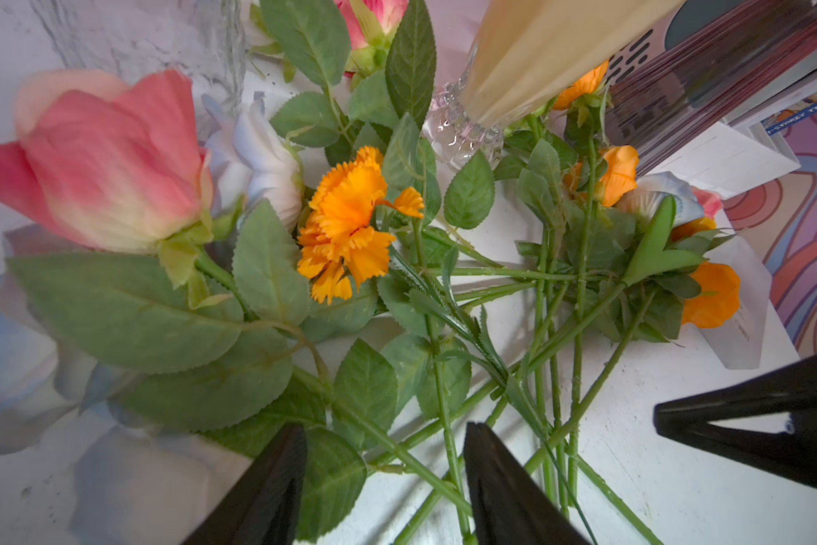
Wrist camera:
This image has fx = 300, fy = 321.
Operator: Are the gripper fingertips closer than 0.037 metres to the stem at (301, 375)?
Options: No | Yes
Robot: No
